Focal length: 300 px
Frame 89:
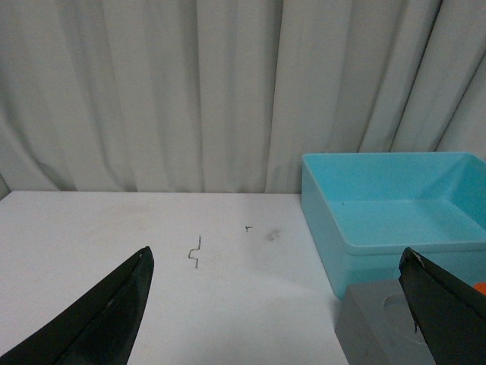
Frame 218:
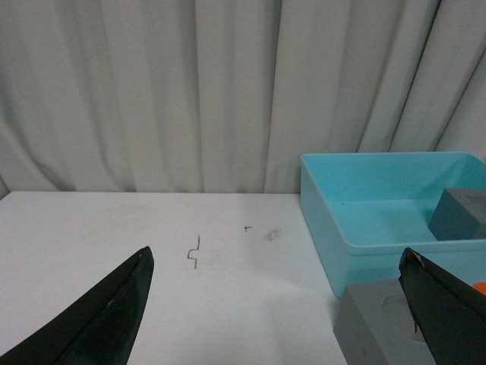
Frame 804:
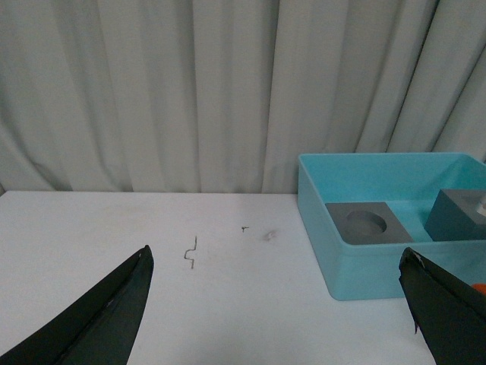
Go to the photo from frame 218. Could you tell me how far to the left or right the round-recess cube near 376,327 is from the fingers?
About 11.2 cm right.
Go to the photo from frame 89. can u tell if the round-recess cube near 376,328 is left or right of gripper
Right, judging by the image.
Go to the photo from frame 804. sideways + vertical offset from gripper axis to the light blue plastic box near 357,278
Approximately 13.0 cm right and 20.9 cm down.
